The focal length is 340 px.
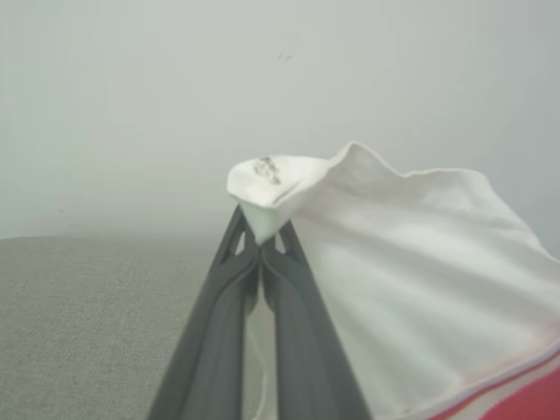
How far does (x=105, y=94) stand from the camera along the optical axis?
0.532 m

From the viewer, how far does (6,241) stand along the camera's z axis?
46.7cm

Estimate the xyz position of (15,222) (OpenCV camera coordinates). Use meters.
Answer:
(-0.511, 0.024, 0.644)

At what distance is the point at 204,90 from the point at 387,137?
12.45 inches

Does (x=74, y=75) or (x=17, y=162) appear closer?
(x=74, y=75)

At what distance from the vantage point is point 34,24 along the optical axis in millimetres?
477

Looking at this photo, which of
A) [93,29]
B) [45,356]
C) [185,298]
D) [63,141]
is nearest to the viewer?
[45,356]

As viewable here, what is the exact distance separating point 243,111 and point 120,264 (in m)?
0.296

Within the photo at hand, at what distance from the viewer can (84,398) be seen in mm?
281

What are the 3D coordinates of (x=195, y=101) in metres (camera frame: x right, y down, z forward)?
(-0.137, -0.177, 0.542)

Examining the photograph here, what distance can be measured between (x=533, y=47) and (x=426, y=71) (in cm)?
17.4

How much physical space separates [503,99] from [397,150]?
0.627 ft

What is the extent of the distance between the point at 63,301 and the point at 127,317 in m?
0.077

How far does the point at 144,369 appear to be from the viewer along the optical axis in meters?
0.309

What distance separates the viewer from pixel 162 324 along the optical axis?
1.160ft

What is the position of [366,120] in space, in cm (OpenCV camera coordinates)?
(14.5, -15.1, 56.6)

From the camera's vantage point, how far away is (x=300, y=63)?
51.9 cm

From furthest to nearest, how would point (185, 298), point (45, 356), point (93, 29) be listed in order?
point (93, 29), point (185, 298), point (45, 356)

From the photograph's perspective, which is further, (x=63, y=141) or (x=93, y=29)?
(x=63, y=141)

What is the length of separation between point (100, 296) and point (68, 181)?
0.325 m

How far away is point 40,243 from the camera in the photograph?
46.6 cm

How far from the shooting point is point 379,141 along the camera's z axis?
0.584 meters
